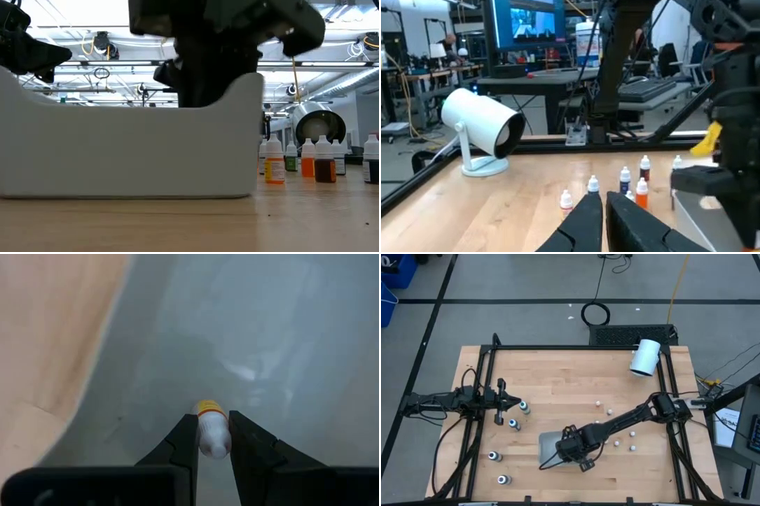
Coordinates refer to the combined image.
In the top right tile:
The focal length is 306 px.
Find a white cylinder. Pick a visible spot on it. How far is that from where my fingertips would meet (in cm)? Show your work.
Where the fingertips would meet: at (601, 200), depth ≈ 11.0 cm
White cylinder: at (483, 126), depth ≈ 58.5 cm
Ahead = object depth − fingertip depth = 58.5 − 11.0 = 47.5 cm
Right of the fingertips ≈ -18.1 cm
Down from the fingertips ≈ -5.8 cm
Total distance = √(ahead² + right² + down²) = √(47.5² + (-18.1)² + (-5.8)²) = 51.2 cm
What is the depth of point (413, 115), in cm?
369.7
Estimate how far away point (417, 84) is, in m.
3.46
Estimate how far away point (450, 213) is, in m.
0.50
